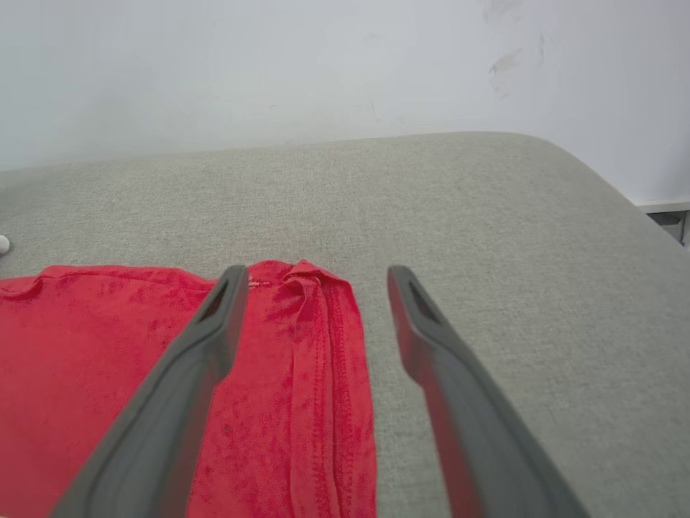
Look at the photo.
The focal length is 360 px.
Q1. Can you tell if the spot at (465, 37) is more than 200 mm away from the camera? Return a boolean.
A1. True

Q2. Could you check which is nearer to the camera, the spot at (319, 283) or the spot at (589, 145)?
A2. The spot at (319, 283).

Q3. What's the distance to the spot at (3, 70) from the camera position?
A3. Approx. 459 mm.

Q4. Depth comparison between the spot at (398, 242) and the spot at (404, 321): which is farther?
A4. The spot at (398, 242).

